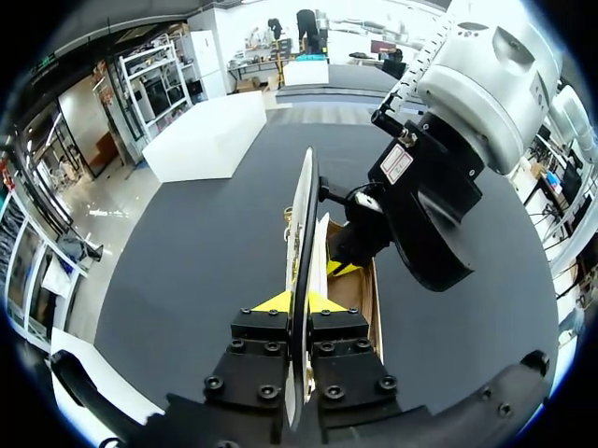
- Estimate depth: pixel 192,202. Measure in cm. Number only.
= 48.3
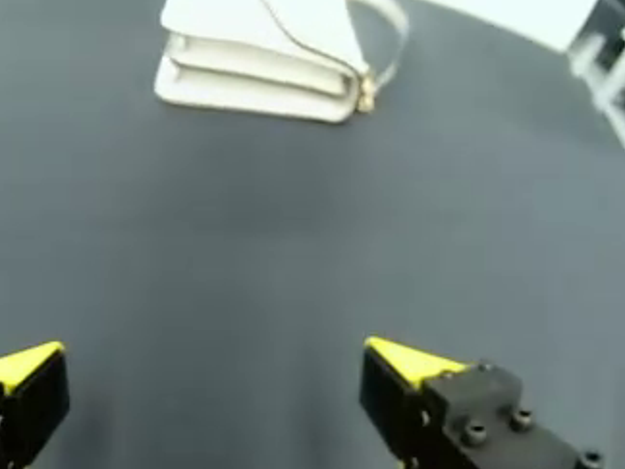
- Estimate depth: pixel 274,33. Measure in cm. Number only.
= 23.5
